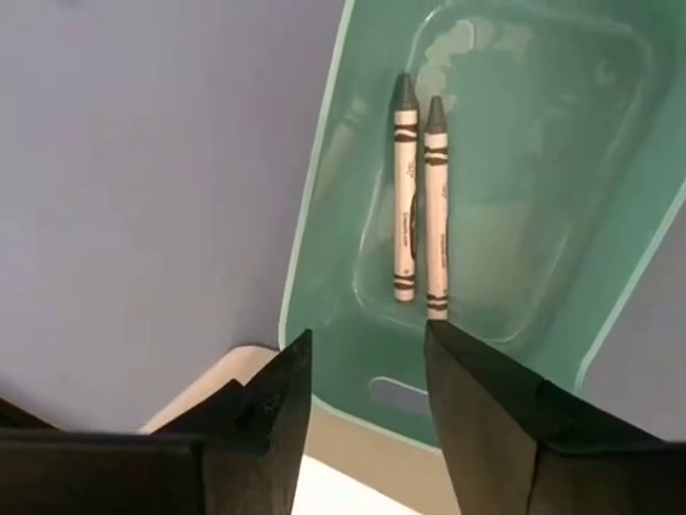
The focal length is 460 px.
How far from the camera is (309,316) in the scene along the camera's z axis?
0.174m

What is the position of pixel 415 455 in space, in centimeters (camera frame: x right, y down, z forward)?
(2.6, 7.3, 17.1)

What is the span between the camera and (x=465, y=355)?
0.086 metres

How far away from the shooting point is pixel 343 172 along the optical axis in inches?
6.44

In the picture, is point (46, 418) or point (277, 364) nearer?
point (277, 364)

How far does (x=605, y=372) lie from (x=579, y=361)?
0.172ft

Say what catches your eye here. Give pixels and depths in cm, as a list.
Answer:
- square teal plastic tray (325, 215): 15.8 cm

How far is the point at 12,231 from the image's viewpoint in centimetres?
25.1

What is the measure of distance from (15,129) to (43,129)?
19 millimetres

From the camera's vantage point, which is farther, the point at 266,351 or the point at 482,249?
the point at 266,351

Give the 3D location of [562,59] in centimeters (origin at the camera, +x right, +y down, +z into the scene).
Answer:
(7.4, -6.7, 16.2)

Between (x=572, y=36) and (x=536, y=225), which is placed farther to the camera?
(x=536, y=225)

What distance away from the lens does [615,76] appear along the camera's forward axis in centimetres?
15.9

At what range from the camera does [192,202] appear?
8.56 inches

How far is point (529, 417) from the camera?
0.065 metres

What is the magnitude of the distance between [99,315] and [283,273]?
4.76 inches

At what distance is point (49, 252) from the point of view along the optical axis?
0.250 m

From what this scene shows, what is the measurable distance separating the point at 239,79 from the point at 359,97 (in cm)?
7.1
